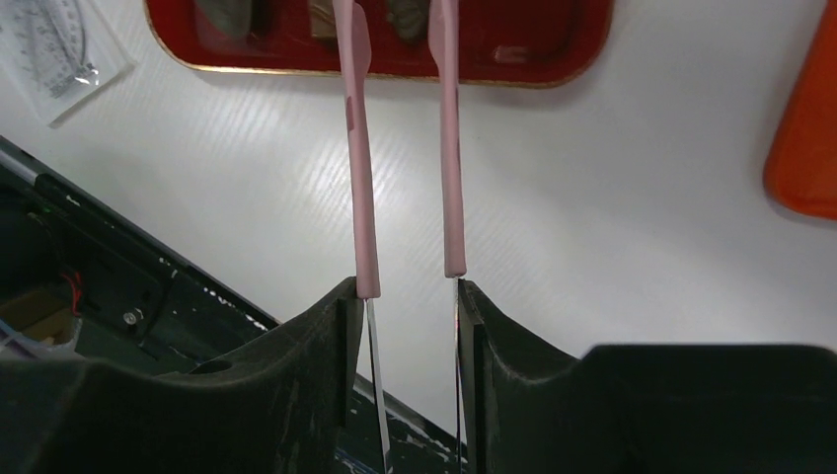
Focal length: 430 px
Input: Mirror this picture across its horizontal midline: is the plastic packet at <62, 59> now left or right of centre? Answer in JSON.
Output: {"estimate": "left"}
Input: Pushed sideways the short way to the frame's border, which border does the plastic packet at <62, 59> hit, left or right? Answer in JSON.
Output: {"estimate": "left"}
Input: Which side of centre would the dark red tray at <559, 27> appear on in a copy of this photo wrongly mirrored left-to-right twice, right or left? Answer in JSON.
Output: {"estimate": "right"}
